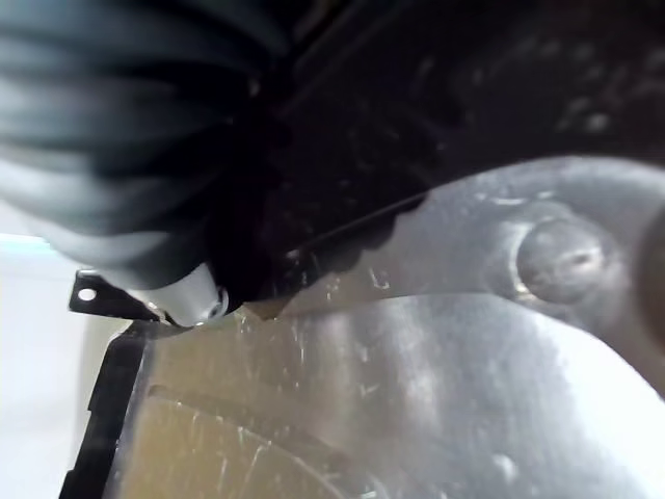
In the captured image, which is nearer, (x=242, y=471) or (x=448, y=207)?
(x=448, y=207)

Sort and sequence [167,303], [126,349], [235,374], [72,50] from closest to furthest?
[72,50] → [167,303] → [235,374] → [126,349]

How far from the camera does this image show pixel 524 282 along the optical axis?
6.1 cm

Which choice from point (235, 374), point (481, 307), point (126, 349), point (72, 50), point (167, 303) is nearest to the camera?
point (72, 50)

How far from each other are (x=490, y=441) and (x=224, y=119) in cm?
7.7

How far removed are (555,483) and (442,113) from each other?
66mm

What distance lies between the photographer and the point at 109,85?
48mm

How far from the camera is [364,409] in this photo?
0.256 feet

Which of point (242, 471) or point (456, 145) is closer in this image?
point (456, 145)

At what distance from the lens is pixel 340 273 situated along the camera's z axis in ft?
0.283

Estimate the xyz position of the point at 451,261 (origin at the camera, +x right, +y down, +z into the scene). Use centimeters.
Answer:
(2.9, -0.1, 7.0)

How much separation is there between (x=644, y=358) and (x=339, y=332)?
0.057 m

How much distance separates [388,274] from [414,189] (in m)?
0.020

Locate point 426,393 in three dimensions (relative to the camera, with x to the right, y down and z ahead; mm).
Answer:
(23, 27, 69)

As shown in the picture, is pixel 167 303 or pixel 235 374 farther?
pixel 235 374

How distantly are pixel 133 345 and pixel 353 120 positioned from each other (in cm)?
14.9

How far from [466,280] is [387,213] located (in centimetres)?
2.4

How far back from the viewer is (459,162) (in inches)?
2.66

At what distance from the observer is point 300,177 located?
3.01 inches

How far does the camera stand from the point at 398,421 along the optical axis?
0.072 metres

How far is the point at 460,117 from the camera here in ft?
0.203

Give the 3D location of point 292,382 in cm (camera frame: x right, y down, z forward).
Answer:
(-0.7, 3.3, 9.4)

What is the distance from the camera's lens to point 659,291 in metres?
0.048
